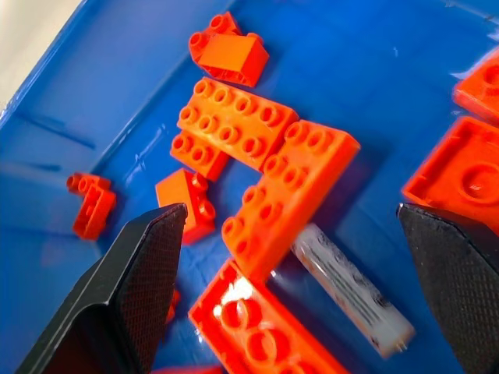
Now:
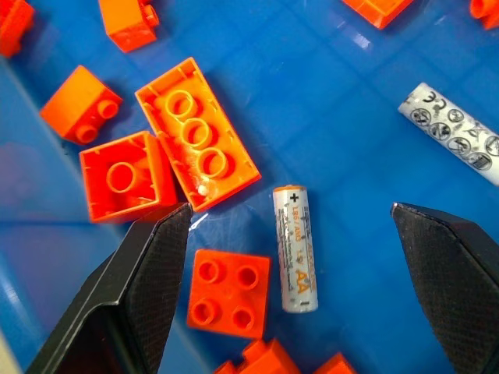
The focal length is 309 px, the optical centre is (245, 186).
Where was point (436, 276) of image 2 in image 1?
on the gripper
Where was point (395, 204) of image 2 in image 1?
on the gripper
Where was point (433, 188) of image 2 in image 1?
out of view
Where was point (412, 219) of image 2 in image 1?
on the gripper
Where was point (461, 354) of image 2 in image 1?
on the gripper
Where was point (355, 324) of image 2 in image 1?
out of view
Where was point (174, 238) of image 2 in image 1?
on the gripper
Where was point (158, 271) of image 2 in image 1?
on the gripper
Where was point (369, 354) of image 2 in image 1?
out of view
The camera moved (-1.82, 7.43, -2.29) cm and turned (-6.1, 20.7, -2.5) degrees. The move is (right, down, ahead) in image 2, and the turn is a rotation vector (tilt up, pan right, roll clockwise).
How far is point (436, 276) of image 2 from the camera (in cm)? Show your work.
Match in image 1: it moves with the camera, so can't triangulate
Estimated depth ~ 7.8 cm
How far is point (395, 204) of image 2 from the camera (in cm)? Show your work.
Match in image 1: it moves with the camera, so can't triangulate
Estimated depth ~ 9.9 cm
